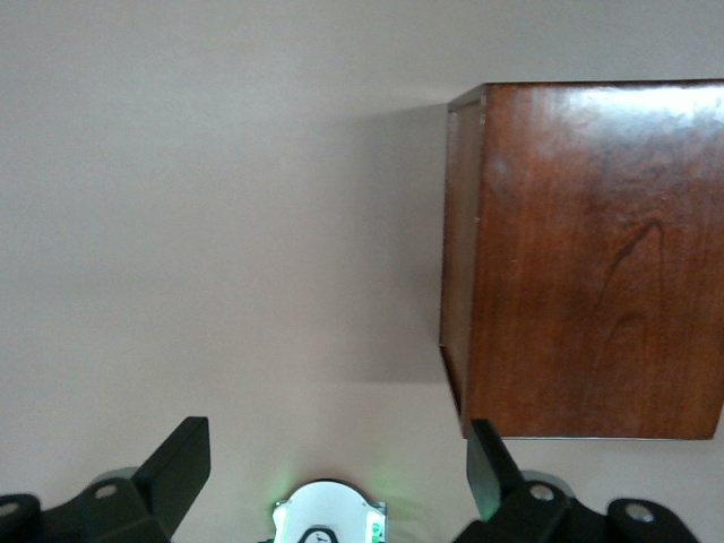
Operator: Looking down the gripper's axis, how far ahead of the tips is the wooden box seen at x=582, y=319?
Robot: About 251 millimeters, forward only.
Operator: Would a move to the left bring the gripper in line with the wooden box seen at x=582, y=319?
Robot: No
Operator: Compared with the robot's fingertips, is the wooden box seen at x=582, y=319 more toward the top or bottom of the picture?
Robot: The wooden box seen at x=582, y=319 is closer to the top edge than the robot's fingertips.
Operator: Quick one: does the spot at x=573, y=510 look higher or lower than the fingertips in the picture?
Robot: The spot at x=573, y=510 is lower in the picture.
